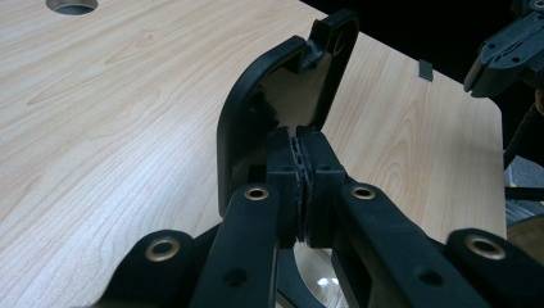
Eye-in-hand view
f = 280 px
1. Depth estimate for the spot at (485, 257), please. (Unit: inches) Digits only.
2
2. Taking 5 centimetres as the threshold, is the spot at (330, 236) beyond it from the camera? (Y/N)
Y.
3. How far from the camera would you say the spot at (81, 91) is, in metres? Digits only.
0.25
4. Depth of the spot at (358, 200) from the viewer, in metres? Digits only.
0.07
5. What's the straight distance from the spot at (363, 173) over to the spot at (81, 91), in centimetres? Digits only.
27
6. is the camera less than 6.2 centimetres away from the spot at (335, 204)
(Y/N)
N.
